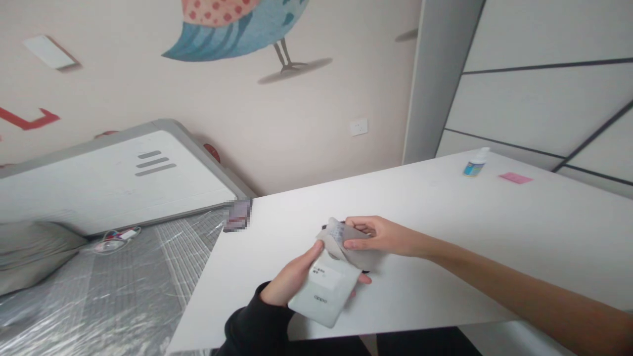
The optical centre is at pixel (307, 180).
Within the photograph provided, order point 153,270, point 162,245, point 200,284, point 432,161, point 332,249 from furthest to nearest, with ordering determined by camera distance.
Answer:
point 162,245
point 153,270
point 432,161
point 200,284
point 332,249

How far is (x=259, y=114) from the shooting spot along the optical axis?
0.69 metres

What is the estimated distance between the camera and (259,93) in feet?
2.09

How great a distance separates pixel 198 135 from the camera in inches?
29.15

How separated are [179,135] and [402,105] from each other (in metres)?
0.98

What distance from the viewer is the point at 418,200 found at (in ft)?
1.36

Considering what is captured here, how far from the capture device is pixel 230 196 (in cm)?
86.7

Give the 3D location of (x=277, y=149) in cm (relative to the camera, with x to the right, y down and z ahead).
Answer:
(-15.5, -21.6, 82.2)

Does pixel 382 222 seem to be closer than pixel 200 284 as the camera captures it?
Yes

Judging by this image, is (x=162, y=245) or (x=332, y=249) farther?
(x=162, y=245)

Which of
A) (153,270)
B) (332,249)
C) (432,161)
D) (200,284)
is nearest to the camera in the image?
(332,249)

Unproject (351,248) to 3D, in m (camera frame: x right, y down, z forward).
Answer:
(0.066, 0.135, 0.233)

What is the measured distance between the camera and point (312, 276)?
0.22 meters

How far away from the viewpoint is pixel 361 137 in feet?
2.79

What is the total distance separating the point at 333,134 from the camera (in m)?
0.81

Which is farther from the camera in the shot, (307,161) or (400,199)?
(307,161)

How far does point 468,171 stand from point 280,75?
29.70 inches

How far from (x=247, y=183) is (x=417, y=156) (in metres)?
1.00

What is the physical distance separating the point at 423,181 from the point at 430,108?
0.50 meters

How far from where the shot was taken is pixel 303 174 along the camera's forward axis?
0.97 m

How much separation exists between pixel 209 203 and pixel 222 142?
453 mm

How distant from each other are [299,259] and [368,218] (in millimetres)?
135

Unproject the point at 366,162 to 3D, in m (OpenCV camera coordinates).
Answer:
(0.365, -0.150, 0.965)
